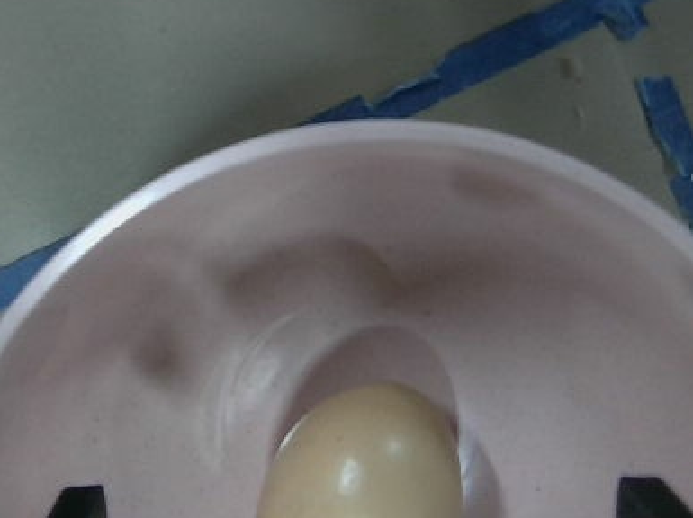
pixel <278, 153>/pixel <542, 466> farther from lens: pixel <542, 466>
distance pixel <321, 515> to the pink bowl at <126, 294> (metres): 0.061
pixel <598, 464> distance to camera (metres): 0.191
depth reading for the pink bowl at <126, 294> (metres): 0.161
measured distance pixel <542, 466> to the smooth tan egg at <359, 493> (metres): 0.050
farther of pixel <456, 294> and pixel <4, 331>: pixel <456, 294>
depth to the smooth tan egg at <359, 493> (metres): 0.174
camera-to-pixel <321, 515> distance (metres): 0.175
